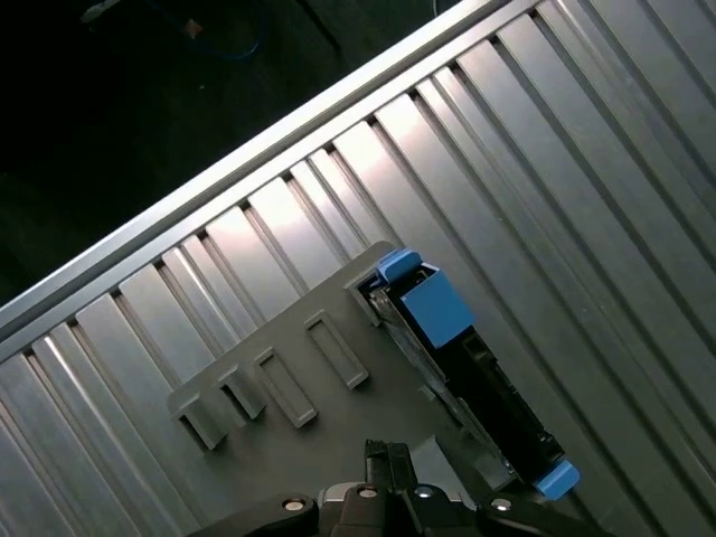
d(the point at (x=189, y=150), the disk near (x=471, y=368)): 1.166 m.
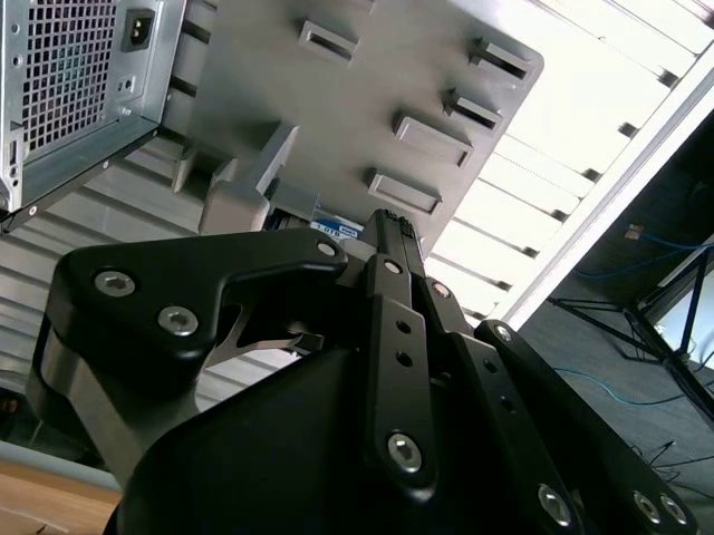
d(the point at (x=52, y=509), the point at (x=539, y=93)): 1.036 m.
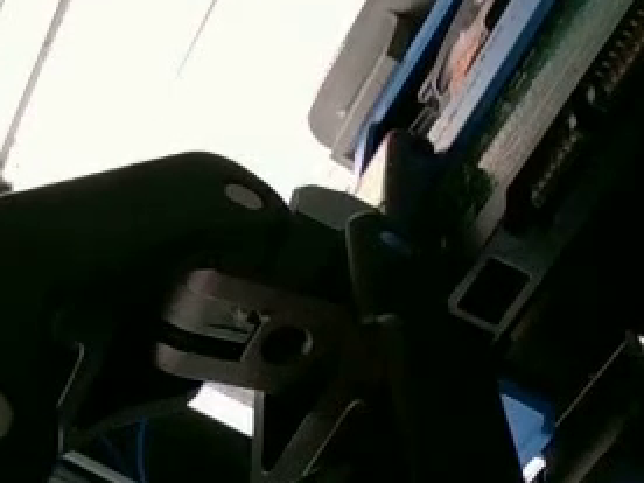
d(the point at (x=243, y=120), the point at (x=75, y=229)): 0.203 m.
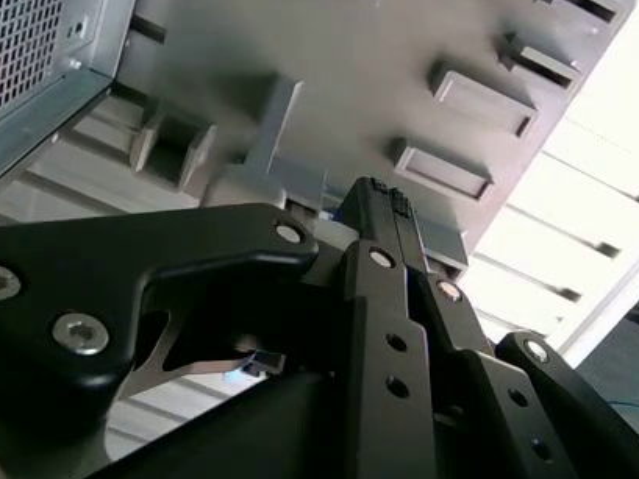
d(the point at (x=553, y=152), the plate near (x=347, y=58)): 0.134 m.
